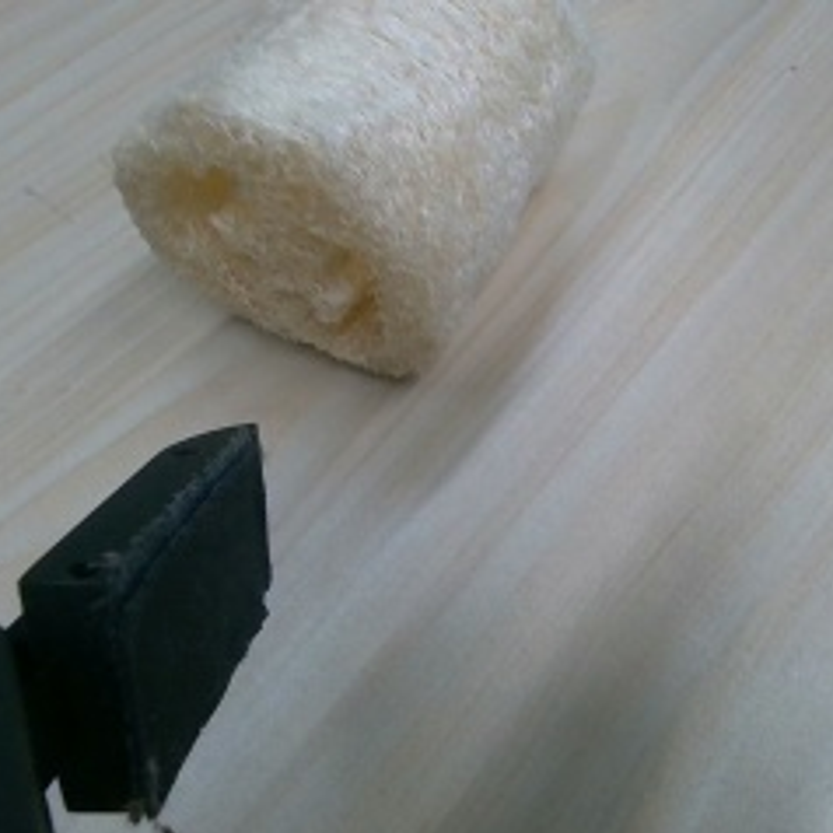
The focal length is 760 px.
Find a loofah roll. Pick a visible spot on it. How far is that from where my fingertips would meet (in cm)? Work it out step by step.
Where the fingertips would meet: at (555, 470), depth ≈ 11.4 cm
Loofah roll: at (327, 176), depth ≈ 11.0 cm
Ahead = object depth − fingertip depth = 11.0 − 11.4 = -0.4 cm
Right of the fingertips ≈ -3.3 cm
Down from the fingertips ≈ -4.3 cm
Distance = √(ahead² + right² + down²) = √((-0.4)² + (-3.3)² + (-4.3)²) = 5.4 cm
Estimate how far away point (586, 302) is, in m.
0.170
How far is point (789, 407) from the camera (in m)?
0.157
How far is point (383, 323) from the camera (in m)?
0.137
